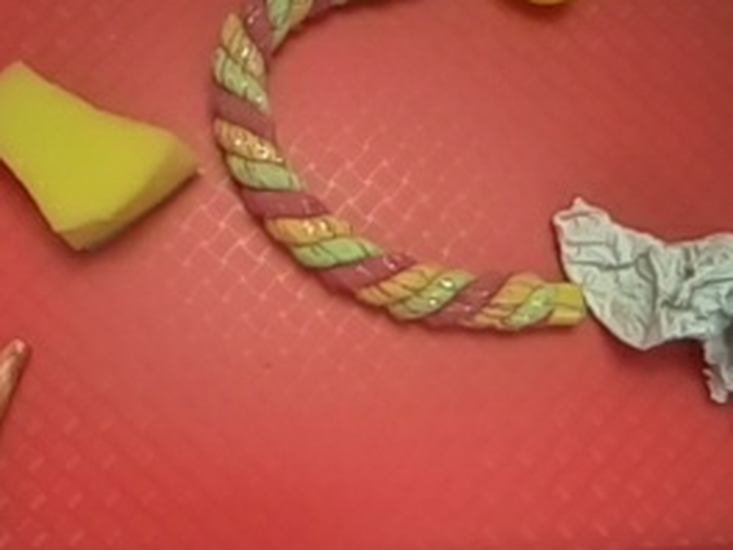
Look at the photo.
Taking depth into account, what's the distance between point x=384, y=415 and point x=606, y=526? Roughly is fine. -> Around 3 inches.
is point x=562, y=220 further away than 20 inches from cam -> Nope.
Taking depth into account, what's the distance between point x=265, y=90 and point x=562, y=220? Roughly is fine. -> Straight line: 4 inches.
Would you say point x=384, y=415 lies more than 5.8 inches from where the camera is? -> Yep.
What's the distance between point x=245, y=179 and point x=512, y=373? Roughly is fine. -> I get 4 inches.
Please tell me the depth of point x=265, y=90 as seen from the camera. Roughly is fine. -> Roughly 11 inches from the viewpoint.
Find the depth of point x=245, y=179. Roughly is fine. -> 11 inches.
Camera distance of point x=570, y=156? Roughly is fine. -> 12 inches or so.
